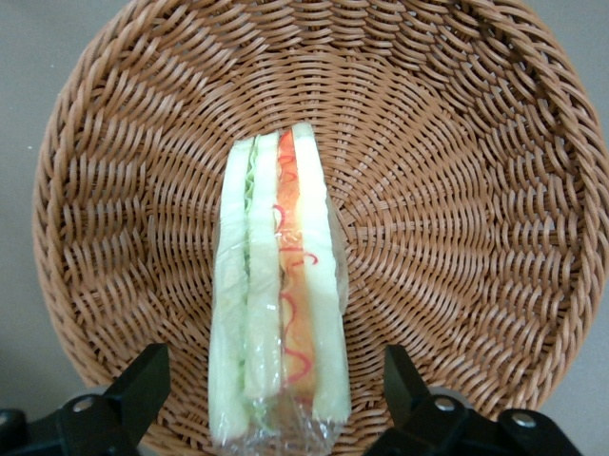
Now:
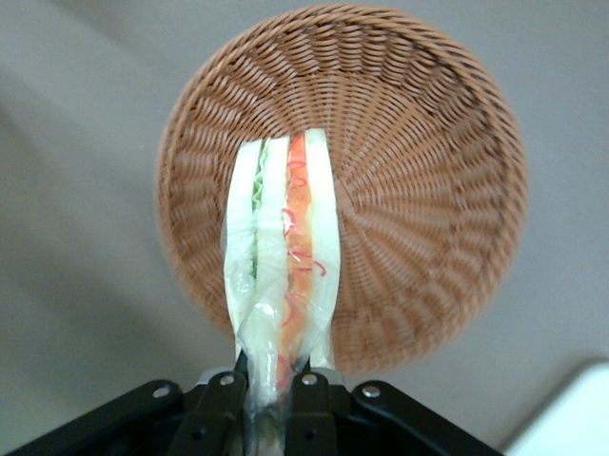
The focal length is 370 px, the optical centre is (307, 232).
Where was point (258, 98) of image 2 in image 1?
[209, 80]
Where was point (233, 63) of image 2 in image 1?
[166, 16]
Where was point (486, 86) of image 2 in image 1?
[560, 69]
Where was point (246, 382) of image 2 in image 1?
on the gripper
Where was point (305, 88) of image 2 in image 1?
[281, 69]
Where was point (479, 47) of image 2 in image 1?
hidden
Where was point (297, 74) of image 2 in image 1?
[268, 48]
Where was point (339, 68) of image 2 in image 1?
[330, 42]
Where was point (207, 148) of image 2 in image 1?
[128, 152]
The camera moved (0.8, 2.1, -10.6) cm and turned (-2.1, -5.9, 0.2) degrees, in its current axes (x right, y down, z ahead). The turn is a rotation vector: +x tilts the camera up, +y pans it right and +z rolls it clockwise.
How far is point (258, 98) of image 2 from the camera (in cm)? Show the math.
In image 1: (209, 80)
Lens distortion: small
With the camera's turn undone = (209, 80) rotated by (2.1, 5.9, -0.2) degrees = (247, 68)
Disparity in y = 68 - 98 = -30 px
Pixels from centre = 68 - 232 = -164 px
Depth = (focal length * move down - pixels from centre * move ahead) / disparity = (370 * 2.1 - (-164) * (-10.6)) / (-30) = (777 - 1738.4) / (-30) = -961.4 / (-30) = 32.0 cm
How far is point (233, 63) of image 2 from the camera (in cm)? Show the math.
In image 1: (166, 16)
Lens distortion: small
With the camera's turn undone = (166, 16) rotated by (2.1, 5.9, -0.2) degrees = (205, 5)
Disparity in y = 5 - 63 = -58 px
Pixels from centre = 5 - 232 = -227 px
Depth = (focal length * move down - pixels from centre * move ahead) / disparity = (370 * 2.1 - (-227) * (-10.6)) / (-58) = (777 - 2406.2) / (-58) = -1629.2 / (-58) = 28.1 cm
